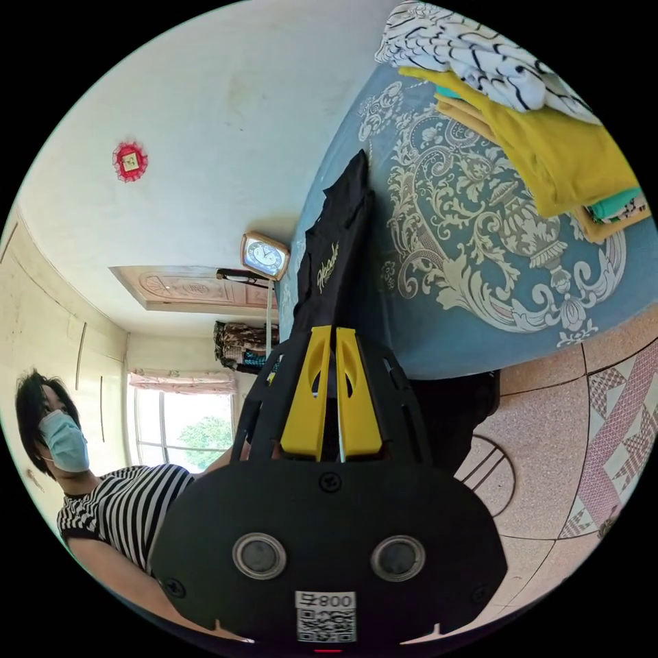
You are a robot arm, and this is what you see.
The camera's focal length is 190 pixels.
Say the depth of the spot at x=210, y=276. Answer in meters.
1.653 m from the camera.
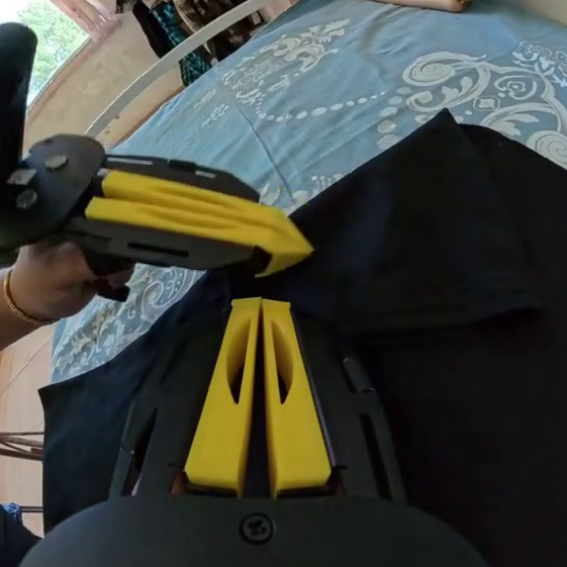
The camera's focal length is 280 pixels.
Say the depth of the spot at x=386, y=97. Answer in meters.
0.271 m from the camera.
